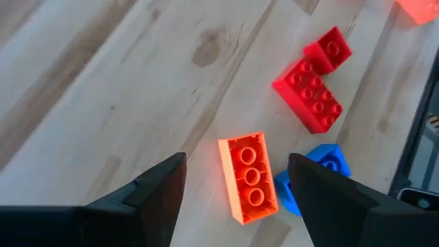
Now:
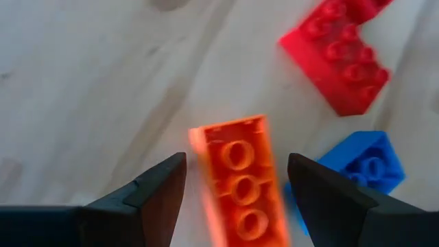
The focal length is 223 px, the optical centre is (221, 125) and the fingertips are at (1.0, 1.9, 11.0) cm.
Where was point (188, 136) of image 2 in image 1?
[218, 144]
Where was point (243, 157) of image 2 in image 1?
[250, 157]
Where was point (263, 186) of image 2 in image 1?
[262, 175]
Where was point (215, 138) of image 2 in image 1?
[234, 146]
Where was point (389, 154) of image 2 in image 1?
[340, 159]
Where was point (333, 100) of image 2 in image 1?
[306, 123]
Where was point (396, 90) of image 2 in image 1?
[351, 116]
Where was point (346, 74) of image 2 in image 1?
[313, 108]
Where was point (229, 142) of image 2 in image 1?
[242, 148]
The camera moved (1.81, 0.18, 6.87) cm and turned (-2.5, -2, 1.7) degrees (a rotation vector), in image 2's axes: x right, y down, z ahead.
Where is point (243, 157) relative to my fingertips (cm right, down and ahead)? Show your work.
Match in image 1: (250, 157)
Lens distortion: small
Corrected for the turn = (250, 157) rotated by (2.5, 2, -1.7) degrees = (259, 146)
Disparity in x = 259 − 243 = 16 px
Pixels from centre = 259 − 221 = 38 px
Depth = (focal length × move right − pixels from centre × move ahead) / disparity = (223 × 1.81 − 38 × 6.87) / 16 = (403.63 − 261.06) / 16 = 142.57 / 16 = 8.9 cm
Right of the camera = (x − centre x) × depth / focal length = (243 − 221) × 8.9 / 223 = 0.9 cm
Down from the camera = (y − centre y) × depth / focal length = (157 − 125) × 8.9 / 223 = 1.3 cm
From the fingertips = (right, down, depth) − fingertips = (0.9, 1.3, 8.9) − (1.0, 1.9, 11.0) = (-0.1, -0.6, -2.1) cm
Between the fingers? maybe
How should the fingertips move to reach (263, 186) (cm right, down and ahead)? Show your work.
Match in image 1: (262, 175)
Lens distortion: small
Corrected for the turn = (262, 175) rotated by (2.5, 2, -1.7) degrees = (271, 164)
Disparity in y = 164 − 186 = -22 px
Pixels from centre = 164 − 125 = 39 px
Depth = (focal length × move down − pixels from centre × move ahead) / disparity = (223 × 0.18 − 39 × 6.87) / (-22) = (40.14 − 267.93) / (-22) = -227.79 / (-22) = 10.4 cm
Right of the camera = (x − centre x) × depth / focal length = (263 − 221) × 10.4 / 223 = 2.0 cm
Down from the camera = (y − centre y) × depth / focal length = (186 − 125) × 10.4 / 223 = 2.8 cm
From the fingertips = (right, down, depth) − fingertips = (2.0, 2.8, 10.4) − (1.0, 1.9, 11.0) = (1.0, 0.9, -0.6) cm
Between the fingers? yes
